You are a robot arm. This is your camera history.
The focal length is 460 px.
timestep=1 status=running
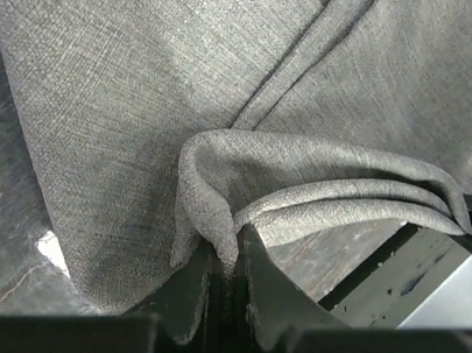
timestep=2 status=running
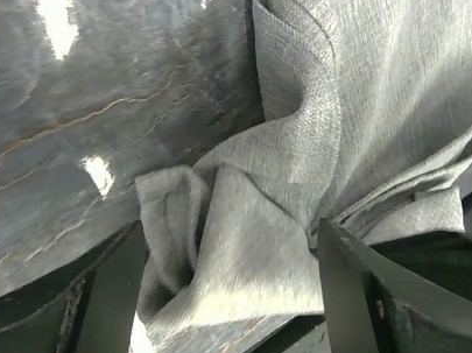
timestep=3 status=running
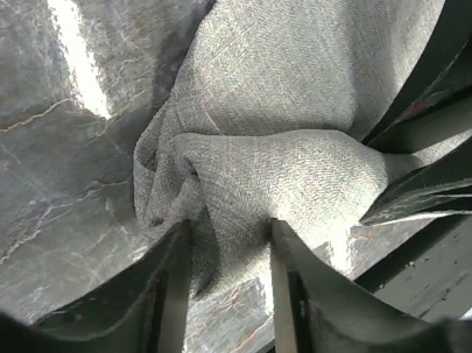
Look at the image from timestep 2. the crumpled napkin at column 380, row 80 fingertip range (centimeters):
12.7
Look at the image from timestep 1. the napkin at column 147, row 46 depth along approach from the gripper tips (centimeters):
2.9
